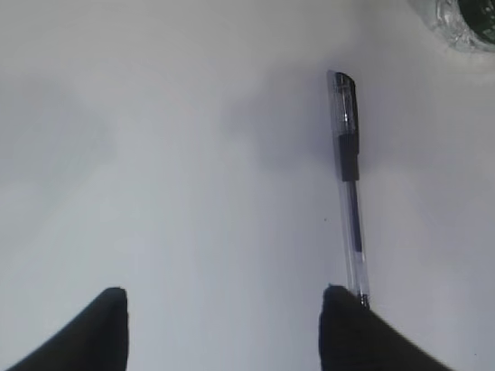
In image terms, is the bottle left of the end effector? (Y/N)
Answer:
N
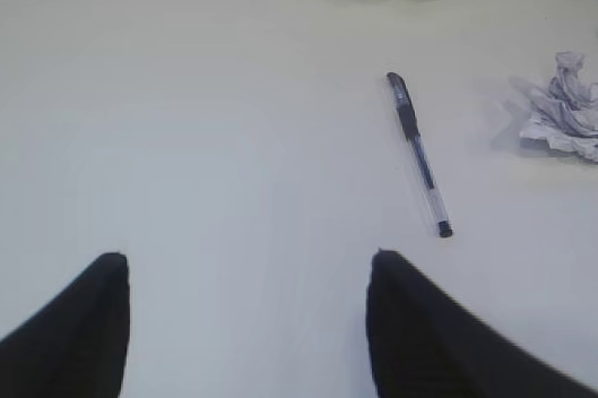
In image terms, is the pen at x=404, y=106 left of the end effector? (Y/N)
Answer:
N
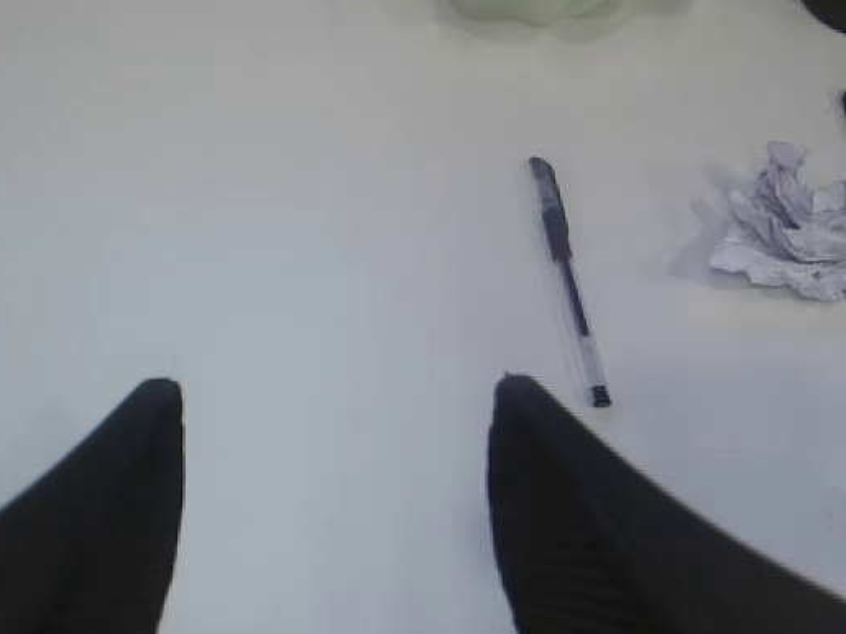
In image terms, is the pen left of the end effector? (Y/N)
Answer:
N
